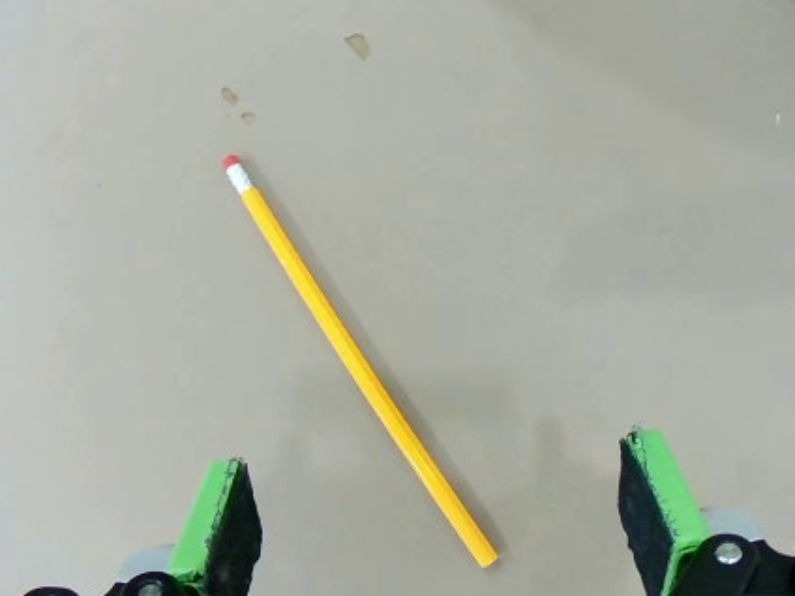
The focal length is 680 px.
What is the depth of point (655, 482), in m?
0.119
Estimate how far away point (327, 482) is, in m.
0.249
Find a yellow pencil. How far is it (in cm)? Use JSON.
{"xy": [334, 328], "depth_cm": 24.8}
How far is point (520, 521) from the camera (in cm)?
23.6
